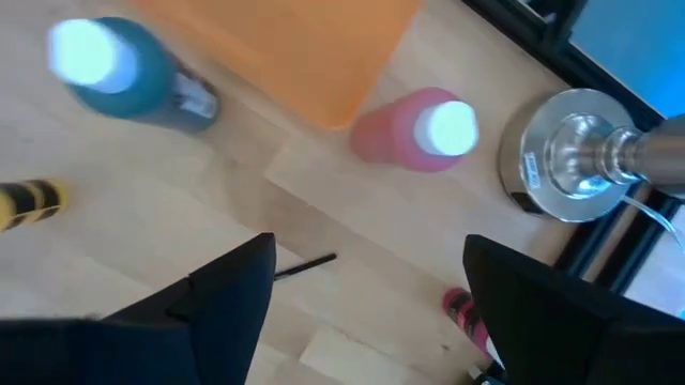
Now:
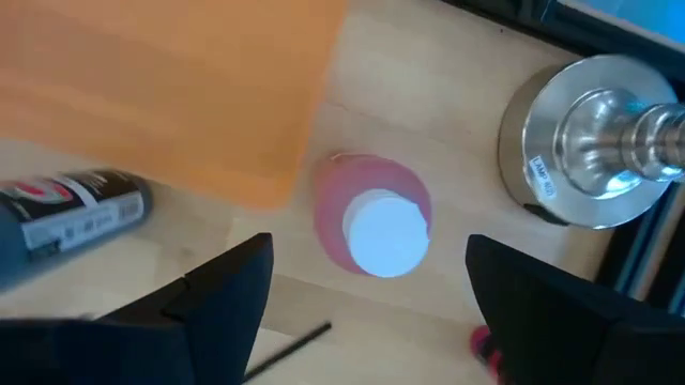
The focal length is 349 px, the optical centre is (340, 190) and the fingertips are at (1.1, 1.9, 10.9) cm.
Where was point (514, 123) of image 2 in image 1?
[515, 131]
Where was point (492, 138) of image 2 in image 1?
[496, 139]
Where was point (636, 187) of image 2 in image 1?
[602, 192]
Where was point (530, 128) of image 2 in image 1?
[527, 136]
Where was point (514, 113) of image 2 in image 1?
[516, 124]
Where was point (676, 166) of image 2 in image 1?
[631, 172]
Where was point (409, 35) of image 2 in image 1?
[455, 39]
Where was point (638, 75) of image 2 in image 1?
[612, 110]
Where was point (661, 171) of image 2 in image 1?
[622, 176]
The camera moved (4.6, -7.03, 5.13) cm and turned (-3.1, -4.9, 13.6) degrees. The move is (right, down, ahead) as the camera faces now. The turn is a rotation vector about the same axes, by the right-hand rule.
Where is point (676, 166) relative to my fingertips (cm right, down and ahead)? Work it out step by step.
Match in image 1: (631, 172)
Lens distortion: small
Without the rotation = (631, 172) rotated by (3.1, 4.9, -13.6) degrees = (672, 73)
Parallax in y = 73 - 166 = -93 px
Pixels from centre = 73 - 190 = -117 px
Depth = (focal length * move down - pixels from centre * move ahead) / parallax = (349 * (-7.03) - (-117) * 5.13) / (-93) = (-2453.47 - (-600.21)) / (-93) = -1853.26 / (-93) = 19.9 cm
Right of the camera: about 19.4 cm
Down from the camera: about -1.4 cm
From the fingertips = (right, down, depth) - fingertips = (19.4, -1.4, 19.9) - (1.1, 1.9, 10.9) = (18.3, -3.3, 9.0) cm
Would closing now pinch that exact spot? no
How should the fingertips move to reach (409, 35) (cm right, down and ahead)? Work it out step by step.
Match in image 1: (455, 39)
Lens distortion: small
Without the rotation = (455, 39) rotated by (3.1, 4.9, -13.6) degrees = (449, -17)
Parallax in y = -17 - 35 = -52 px
Pixels from centre = -17 - 190 = -207 px
Depth = (focal length * move down - pixels from centre * move ahead) / parallax = (349 * (-7.03) - (-207) * 5.13) / (-52) = (-2453.47 - (-1061.91)) / (-52) = -1391.56 / (-52) = 26.8 cm
Right of the camera = (x - centre x) * depth / focal length = (409 - 340) * 26.8 / 349 = 5.3 cm
Down from the camera = (y - centre y) * depth / focal length = (35 - 190) * 26.8 / 349 = -11.9 cm
From the fingertips = (right, down, depth) - fingertips = (5.3, -11.9, 26.8) - (1.1, 1.9, 10.9) = (4.2, -13.8, 15.9) cm
Would closing now pinch that exact spot? no
